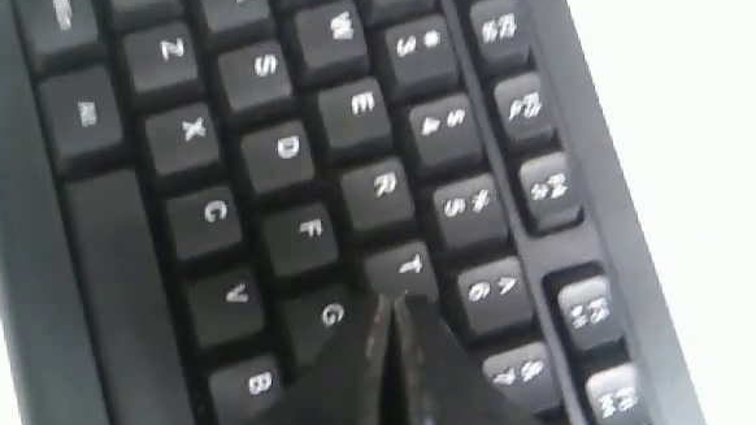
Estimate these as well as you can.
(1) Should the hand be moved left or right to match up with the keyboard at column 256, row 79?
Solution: Pretty sure it's left.
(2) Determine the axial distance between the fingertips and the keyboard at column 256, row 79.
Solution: The keyboard at column 256, row 79 is 4.4cm ahead.
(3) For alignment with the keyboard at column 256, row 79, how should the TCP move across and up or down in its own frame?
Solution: Shift 3.0cm to the left and 4.7cm up.
